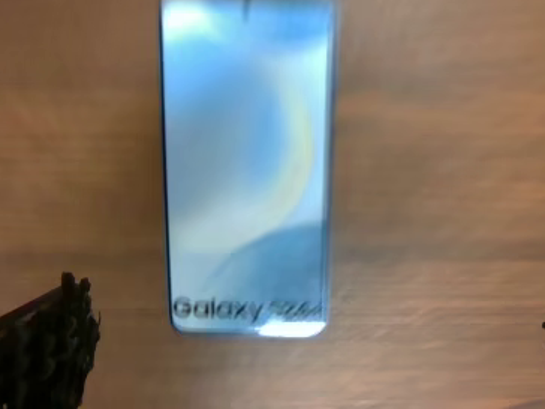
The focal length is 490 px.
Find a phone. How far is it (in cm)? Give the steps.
Location: (247, 54)
Edge pixels: (166, 159), (330, 164)
Size in pixels = √((330 - 166)² + (164 - 159)²) = 164 px
True size ≈ 7.5 cm
Distance from the camera = focal length · true size / size in pixels = 490 · 7.5 / 164 = 22.4 cm
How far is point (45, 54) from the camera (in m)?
0.219
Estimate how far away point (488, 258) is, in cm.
24.5
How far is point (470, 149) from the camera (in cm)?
23.4
